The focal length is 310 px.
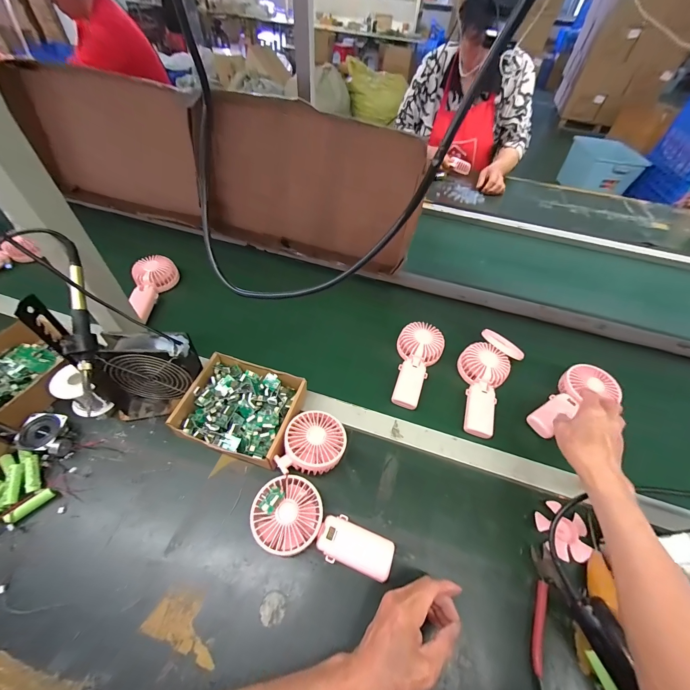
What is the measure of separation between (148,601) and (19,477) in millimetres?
238

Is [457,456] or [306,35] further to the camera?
[306,35]

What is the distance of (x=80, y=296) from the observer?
0.371 metres

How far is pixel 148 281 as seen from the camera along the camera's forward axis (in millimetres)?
645

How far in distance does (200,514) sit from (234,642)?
14.4cm

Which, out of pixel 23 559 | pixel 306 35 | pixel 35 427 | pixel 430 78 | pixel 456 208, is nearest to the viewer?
pixel 23 559

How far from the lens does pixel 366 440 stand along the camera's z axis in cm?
49.1

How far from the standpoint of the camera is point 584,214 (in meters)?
0.968

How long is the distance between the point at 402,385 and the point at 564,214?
2.909 ft

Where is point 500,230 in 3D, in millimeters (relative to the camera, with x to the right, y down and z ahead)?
(536, -393, 1050)

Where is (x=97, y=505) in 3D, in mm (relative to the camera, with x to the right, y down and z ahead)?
(-335, 217, 413)

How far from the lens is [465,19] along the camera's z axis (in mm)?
887

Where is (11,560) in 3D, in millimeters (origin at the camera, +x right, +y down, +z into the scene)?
(-404, 260, 369)

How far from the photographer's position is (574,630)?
362mm

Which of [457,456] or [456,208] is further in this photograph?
[456,208]

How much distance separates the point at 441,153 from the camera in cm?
18.3

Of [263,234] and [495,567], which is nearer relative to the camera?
[495,567]

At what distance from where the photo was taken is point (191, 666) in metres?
0.324

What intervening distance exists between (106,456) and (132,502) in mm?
85

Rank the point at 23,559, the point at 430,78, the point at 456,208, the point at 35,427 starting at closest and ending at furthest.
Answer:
the point at 23,559, the point at 35,427, the point at 456,208, the point at 430,78

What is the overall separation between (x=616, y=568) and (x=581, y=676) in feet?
0.507

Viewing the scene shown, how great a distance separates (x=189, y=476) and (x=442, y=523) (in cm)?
36.9

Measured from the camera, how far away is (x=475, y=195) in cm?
99.8
